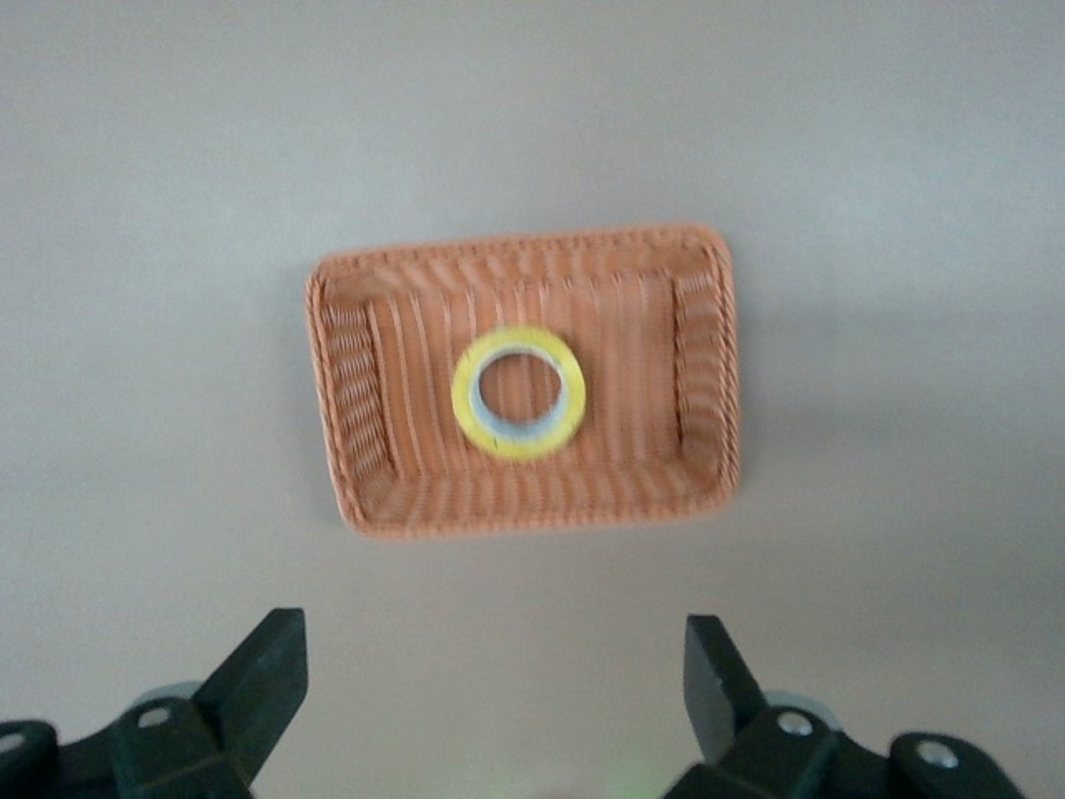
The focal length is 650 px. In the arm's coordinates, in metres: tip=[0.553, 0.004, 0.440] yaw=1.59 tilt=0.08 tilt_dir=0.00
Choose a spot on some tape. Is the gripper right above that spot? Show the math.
Tape: at (505, 440)
Where the gripper would land: (527, 393)
Offset right in the picture ≈ -0.020 m
Offset up in the picture ≈ -0.036 m
Picture right, in the arm's axes = (cos(yaw), sin(yaw)) = (cos(1.59), sin(1.59)) = (-0.019, 1.000)
Picture up, in the arm's axes = (-sin(yaw), cos(yaw)) = (-1.000, -0.019)
Move = offset right · picture right + offset up · picture up = -0.020 · (-0.019, 1.000) + (-0.036) · (-1.000, -0.019) = (0.036, -0.019) m
New position = tip + move = (0.553, 0.004) + (0.036, -0.019) = (0.589, -0.015) m
Length of the move = √(0.036² + (-0.019)²) = 0.041 m
Lined up (within 0.02 m)? 0.041 ≥ 0.02, so no
